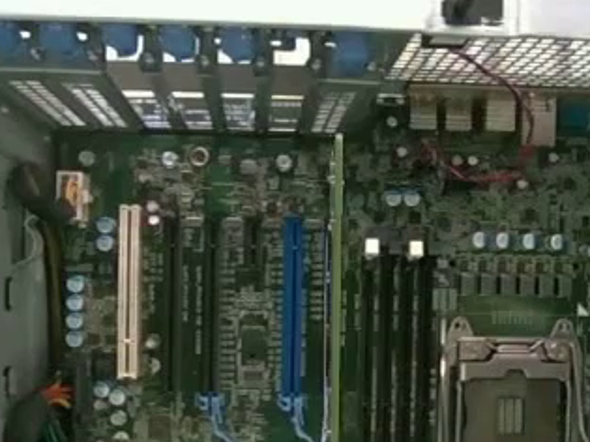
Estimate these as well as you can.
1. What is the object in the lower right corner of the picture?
It is a processor socket with a metal frame.
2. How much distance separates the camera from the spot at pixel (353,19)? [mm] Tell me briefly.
Looks like 237 mm.
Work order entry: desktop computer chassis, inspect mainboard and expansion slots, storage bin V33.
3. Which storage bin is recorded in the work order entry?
Storage bin V33.
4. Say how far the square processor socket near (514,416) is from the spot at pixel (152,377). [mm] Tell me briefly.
Looks like 189 mm.
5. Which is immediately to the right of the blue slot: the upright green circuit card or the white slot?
The upright green circuit card is immediately to the right of the blue slot.
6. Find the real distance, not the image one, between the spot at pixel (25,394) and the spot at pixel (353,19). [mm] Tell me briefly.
Looks like 221 mm.
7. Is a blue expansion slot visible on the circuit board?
Yes, it is.
